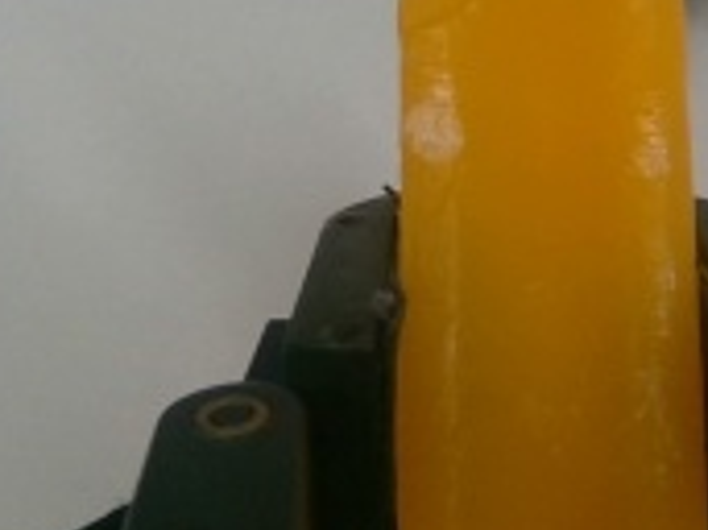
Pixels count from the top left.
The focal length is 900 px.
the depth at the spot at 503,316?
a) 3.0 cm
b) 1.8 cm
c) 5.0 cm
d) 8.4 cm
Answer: d
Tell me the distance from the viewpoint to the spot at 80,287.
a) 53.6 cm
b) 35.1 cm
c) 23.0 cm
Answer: c
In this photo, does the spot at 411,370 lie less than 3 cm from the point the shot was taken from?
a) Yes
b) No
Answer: b
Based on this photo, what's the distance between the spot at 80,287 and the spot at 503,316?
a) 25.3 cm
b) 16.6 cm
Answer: b
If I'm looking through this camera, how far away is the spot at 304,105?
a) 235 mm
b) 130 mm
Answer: a
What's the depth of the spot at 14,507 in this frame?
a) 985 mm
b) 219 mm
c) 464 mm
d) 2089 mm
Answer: b
